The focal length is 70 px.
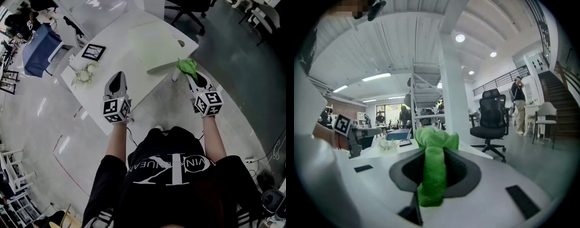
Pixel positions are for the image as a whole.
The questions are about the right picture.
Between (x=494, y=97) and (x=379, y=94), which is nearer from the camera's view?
(x=494, y=97)

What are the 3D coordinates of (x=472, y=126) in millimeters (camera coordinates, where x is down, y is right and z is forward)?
(225, 621, 1117)

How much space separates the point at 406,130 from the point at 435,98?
1.269 m

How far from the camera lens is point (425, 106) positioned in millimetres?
2307

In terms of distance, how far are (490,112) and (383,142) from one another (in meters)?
1.536

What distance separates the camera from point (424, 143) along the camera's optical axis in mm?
98

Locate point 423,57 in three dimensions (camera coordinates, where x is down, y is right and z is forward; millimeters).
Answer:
(-1830, -464, 1738)

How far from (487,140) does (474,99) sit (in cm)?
673.7

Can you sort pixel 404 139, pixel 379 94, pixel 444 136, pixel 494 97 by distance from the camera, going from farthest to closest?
pixel 379 94 → pixel 494 97 → pixel 404 139 → pixel 444 136

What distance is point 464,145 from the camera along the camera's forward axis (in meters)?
0.462

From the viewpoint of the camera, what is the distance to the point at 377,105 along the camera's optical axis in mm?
4187

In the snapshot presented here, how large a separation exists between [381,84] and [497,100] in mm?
4492

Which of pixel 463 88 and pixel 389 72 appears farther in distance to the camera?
pixel 389 72

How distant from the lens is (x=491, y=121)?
3.323ft

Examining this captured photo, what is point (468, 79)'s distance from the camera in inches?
245.01

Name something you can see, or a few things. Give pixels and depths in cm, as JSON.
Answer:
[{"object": "cloth", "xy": [433, 169], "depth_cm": 7.5}]

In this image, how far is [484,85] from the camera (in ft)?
18.466

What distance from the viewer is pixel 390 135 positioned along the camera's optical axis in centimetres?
152.4
